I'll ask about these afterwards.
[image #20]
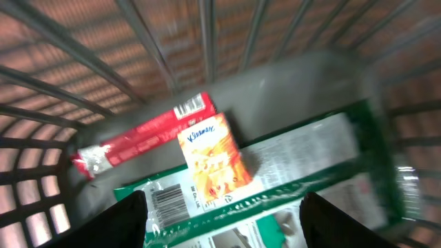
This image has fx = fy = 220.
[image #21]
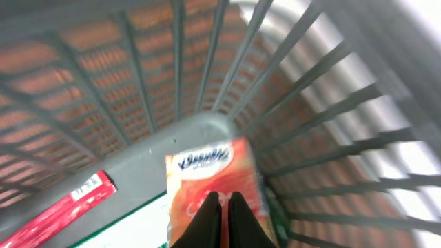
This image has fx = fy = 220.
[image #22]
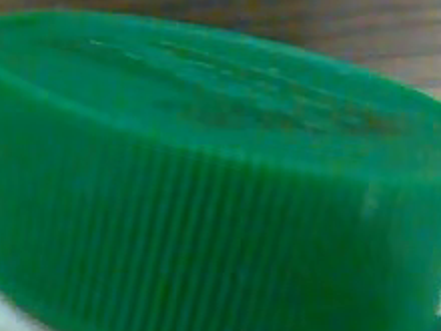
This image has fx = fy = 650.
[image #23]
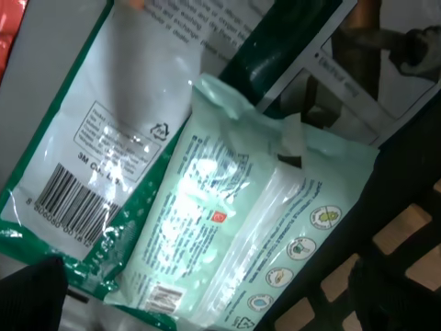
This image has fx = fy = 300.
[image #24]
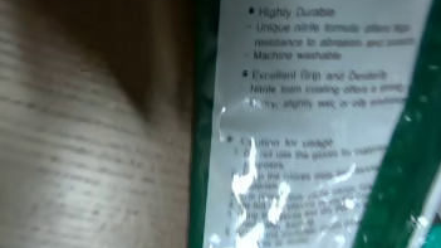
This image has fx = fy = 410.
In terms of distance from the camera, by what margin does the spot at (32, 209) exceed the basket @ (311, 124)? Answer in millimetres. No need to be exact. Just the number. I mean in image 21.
42
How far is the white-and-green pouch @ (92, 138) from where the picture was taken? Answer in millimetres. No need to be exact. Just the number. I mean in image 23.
130
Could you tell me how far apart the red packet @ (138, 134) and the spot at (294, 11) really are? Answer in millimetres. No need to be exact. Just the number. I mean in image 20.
182
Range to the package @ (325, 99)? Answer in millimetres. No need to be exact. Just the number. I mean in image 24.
110
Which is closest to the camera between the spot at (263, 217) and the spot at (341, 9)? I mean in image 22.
spot at (263, 217)
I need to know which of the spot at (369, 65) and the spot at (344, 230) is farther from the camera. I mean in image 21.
spot at (344, 230)
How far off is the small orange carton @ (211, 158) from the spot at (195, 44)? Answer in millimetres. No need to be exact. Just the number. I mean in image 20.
100
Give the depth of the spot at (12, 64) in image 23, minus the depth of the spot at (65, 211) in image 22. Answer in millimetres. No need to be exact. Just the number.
55
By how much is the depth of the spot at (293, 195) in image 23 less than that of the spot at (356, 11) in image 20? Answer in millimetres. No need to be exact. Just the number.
72
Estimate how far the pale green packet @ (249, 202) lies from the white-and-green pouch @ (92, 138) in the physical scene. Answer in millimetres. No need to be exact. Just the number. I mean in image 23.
74
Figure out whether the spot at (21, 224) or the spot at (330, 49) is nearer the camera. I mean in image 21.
spot at (330, 49)
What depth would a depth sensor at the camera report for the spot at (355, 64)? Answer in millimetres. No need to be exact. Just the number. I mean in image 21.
154
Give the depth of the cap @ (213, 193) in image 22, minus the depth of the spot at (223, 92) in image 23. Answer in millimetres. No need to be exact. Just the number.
-50
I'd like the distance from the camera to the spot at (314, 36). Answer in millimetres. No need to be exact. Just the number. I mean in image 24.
102
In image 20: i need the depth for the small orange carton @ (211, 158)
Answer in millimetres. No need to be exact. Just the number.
205
